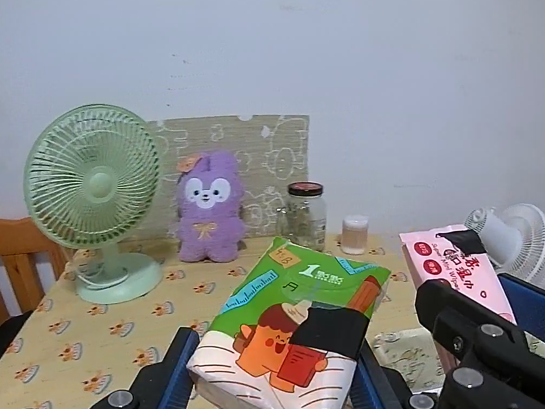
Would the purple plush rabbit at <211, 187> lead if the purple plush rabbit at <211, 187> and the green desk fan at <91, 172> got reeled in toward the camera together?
no
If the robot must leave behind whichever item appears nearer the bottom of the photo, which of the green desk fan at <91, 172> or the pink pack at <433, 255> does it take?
the green desk fan
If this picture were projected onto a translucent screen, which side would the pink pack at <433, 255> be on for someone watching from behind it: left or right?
left
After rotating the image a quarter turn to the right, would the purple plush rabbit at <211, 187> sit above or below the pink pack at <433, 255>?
above
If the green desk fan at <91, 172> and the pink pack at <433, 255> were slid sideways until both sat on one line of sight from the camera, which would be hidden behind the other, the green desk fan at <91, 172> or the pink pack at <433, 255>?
the green desk fan
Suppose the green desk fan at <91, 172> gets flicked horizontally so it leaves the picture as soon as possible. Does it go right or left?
left
